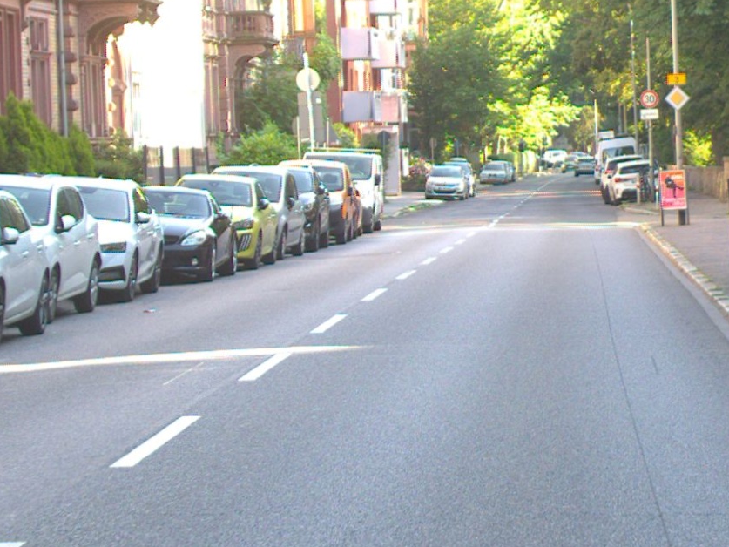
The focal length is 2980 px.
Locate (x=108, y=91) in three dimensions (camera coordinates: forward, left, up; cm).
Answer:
(6257, 536, 378)

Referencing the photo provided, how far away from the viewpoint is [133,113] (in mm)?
65581

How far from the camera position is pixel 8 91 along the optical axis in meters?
52.6

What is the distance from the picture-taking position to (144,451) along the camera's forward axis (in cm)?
1599

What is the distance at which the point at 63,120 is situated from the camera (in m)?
51.2

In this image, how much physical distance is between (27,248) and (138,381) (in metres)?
5.71

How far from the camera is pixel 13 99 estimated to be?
52647 mm

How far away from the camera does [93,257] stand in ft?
105

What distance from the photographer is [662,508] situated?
43.1ft

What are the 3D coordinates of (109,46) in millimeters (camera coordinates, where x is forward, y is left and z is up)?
(62680, 5349, 4727)

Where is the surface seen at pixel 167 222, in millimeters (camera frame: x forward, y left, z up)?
(37530, 2473, 635)

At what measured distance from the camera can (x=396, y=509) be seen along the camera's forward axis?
13.2 metres

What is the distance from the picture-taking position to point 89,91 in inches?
2418

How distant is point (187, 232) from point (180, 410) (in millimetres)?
23350
